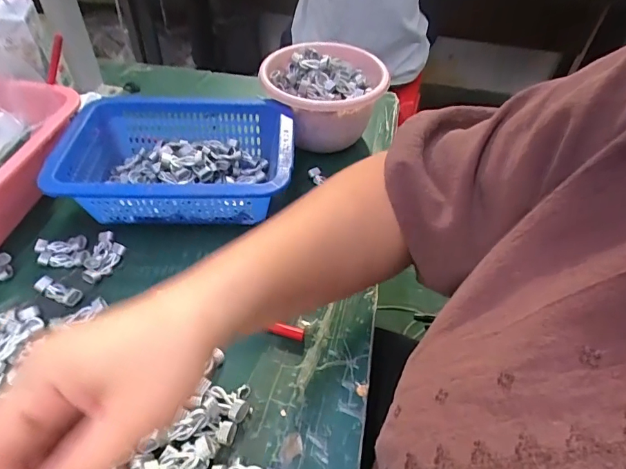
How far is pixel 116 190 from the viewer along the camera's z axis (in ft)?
1.20

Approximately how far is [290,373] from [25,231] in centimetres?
29.8

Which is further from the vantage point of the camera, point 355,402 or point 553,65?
point 553,65

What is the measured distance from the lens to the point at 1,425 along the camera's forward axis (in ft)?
0.54

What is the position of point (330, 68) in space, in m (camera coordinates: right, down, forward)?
(0.019, -0.181, 0.462)

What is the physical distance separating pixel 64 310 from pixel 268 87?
29.4cm

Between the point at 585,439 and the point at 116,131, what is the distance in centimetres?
48.2

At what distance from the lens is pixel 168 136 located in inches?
18.86

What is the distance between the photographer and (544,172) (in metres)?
0.21

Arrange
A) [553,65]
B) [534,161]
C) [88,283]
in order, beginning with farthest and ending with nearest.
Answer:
1. [553,65]
2. [88,283]
3. [534,161]

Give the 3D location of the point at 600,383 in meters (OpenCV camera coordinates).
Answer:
(0.106, 0.055, 0.156)

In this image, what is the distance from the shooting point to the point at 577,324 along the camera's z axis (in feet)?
0.55

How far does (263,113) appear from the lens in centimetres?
46.2

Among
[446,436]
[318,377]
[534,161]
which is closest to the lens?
[446,436]

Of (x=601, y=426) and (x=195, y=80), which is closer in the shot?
(x=601, y=426)

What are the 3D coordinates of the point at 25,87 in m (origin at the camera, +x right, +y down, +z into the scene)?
(-0.301, -0.154, 0.444)

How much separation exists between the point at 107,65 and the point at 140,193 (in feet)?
1.27

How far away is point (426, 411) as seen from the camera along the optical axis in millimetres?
203

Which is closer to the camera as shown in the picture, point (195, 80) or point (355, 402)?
point (355, 402)

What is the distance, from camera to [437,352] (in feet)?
0.72

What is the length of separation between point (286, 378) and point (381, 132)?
36.5cm

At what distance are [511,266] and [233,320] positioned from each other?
0.14 metres

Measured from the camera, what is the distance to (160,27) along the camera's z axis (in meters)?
1.56
